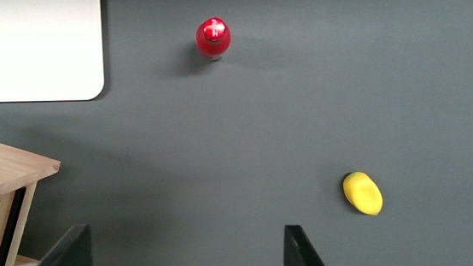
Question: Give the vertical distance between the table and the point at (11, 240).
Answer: It's 214 millimetres up.

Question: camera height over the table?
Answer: The camera is at 604 millimetres.

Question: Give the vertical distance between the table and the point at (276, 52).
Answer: Its height is 0 millimetres.

